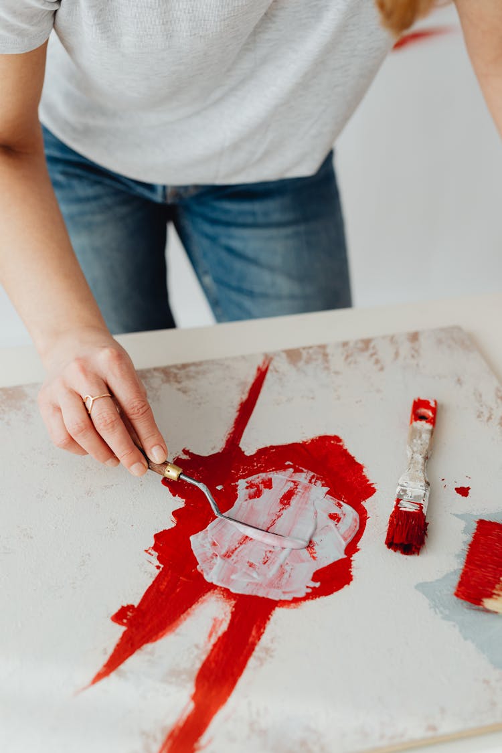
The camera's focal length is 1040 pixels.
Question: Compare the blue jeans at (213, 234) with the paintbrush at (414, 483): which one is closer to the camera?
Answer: The paintbrush

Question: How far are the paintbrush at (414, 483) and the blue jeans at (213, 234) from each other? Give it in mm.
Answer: 546 mm

